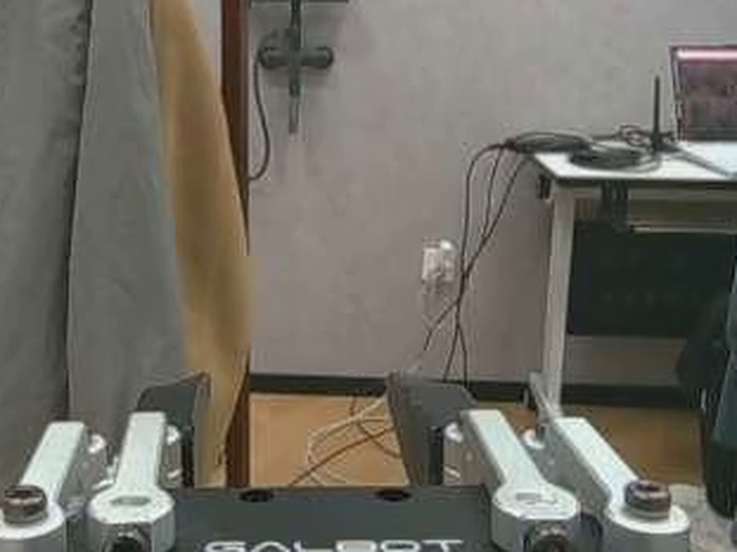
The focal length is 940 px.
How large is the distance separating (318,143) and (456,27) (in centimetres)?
46.7

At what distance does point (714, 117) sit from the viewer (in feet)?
7.329

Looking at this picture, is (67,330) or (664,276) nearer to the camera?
(67,330)

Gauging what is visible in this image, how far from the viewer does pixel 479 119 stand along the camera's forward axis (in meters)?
2.480

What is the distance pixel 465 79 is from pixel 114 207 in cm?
180.3

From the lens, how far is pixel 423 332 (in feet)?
8.686

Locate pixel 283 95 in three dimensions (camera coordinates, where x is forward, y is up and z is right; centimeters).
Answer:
(244.3, 47.9, -22.7)

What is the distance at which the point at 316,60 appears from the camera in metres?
2.379

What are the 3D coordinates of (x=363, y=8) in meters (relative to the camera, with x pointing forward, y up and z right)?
(2.386, 0.695, -0.012)

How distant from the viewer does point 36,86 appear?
30.29 inches

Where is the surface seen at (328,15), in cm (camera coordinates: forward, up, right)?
(238.9, 68.0, -10.5)

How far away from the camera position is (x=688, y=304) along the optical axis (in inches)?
95.35

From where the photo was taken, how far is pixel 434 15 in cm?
239.9

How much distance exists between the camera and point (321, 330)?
103.79 inches

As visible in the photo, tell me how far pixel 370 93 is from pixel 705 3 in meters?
0.867

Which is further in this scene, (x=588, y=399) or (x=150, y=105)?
(x=588, y=399)

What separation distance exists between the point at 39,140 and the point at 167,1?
188 millimetres

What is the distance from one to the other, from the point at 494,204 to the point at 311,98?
564 mm

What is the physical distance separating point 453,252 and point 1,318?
1855mm

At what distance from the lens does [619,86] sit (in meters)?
2.468
